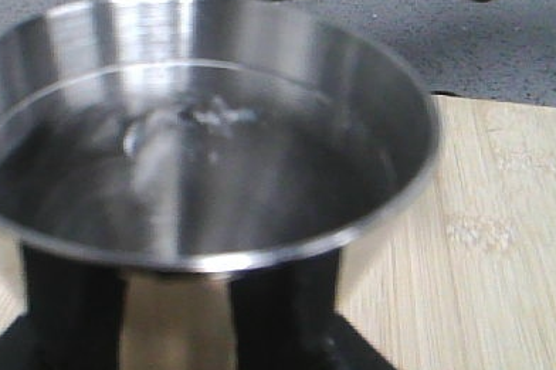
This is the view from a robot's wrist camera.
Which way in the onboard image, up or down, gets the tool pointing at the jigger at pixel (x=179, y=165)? Up
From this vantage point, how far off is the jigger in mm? Around 97 millimetres
